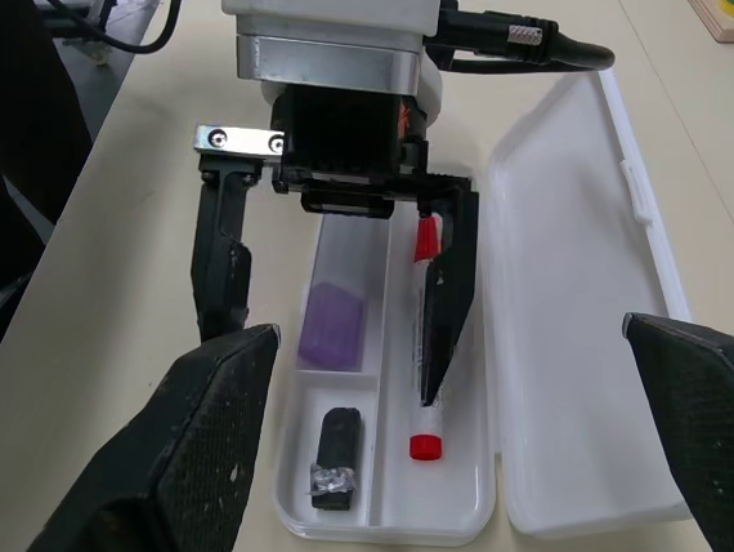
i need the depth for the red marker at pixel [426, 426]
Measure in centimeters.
21.4 cm
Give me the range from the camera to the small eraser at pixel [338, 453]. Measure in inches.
8.1 in
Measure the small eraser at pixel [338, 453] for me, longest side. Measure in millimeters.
41 mm
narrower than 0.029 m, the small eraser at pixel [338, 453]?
yes
